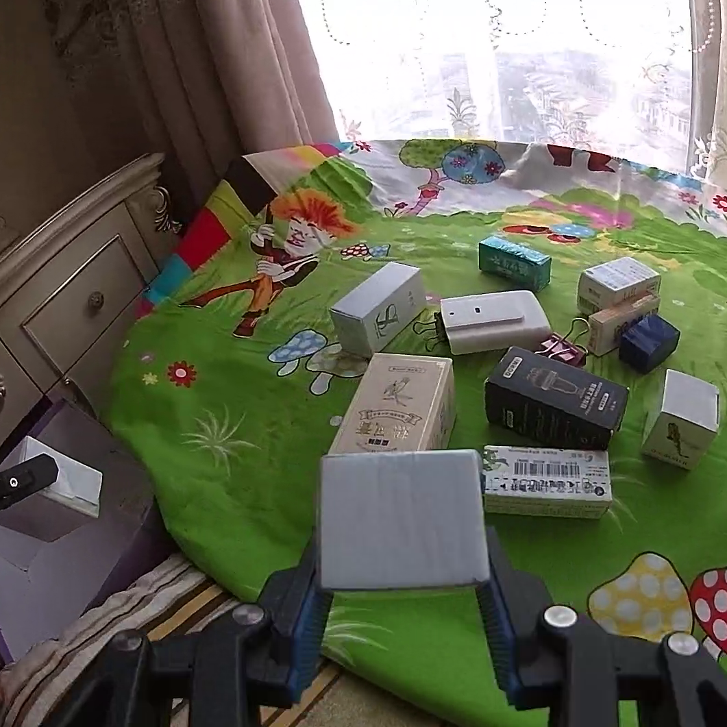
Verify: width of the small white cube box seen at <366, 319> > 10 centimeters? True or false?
False.

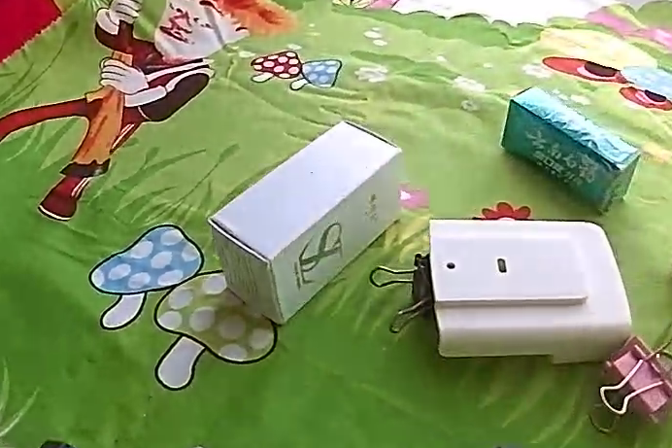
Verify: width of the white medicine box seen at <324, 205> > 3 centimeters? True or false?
True.

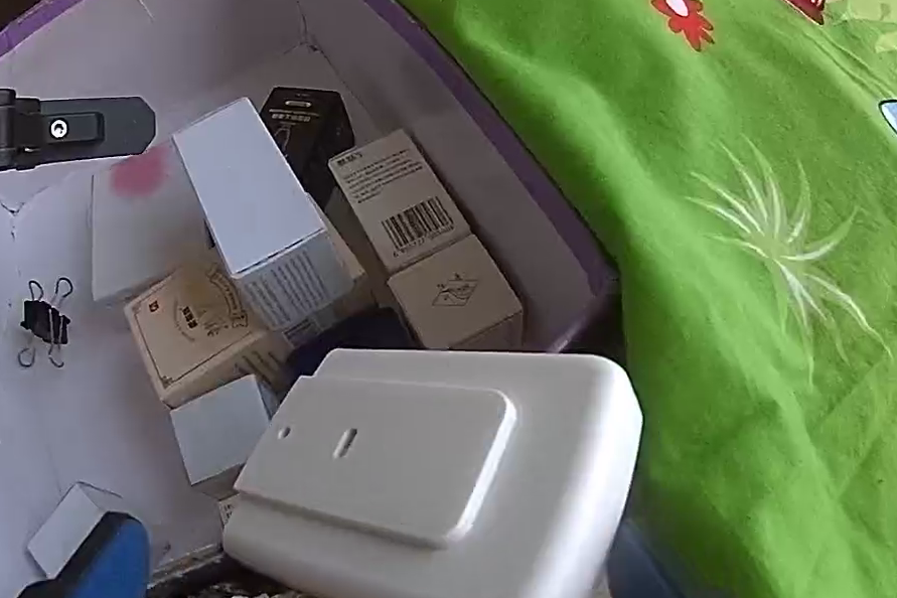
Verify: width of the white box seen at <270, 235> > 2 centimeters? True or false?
True.

